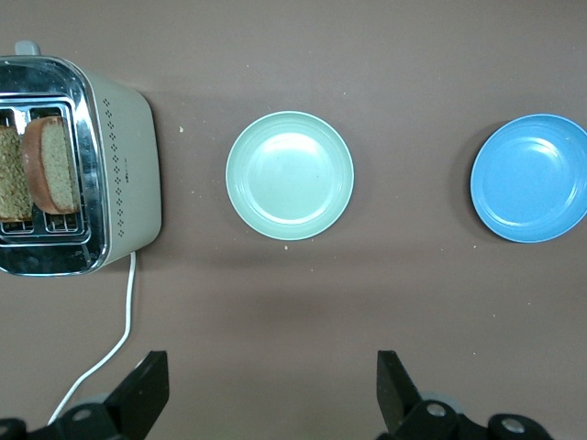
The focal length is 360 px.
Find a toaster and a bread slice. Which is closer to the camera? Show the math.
Toaster: at (106, 116), depth ≈ 41.8 cm
Bread slice: at (48, 160), depth ≈ 36.3 cm
Comparison: 36.3 < 41.8
Closer: bread slice
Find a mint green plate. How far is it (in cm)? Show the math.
Position in the image: (290, 174)
Opposite edges: (289, 111), (289, 239)
Span in pixels = 239 - 111 = 128 px
Actual span ≈ 19.8 cm
Distance = focal length · actual span / span in pixels = 360 · 19.8 / 128 = 55.7 cm
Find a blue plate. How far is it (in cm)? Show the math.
Position in the image: (528, 178)
Opposite edges: (528, 115), (528, 242)
Span in pixels = 242 - 115 = 127 px
Actual span ≈ 19.4 cm
Distance = focal length · actual span / span in pixels = 360 · 19.4 / 127 = 55.0 cm
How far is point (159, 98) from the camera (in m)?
0.558
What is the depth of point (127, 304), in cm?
60.8
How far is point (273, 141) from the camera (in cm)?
55.5
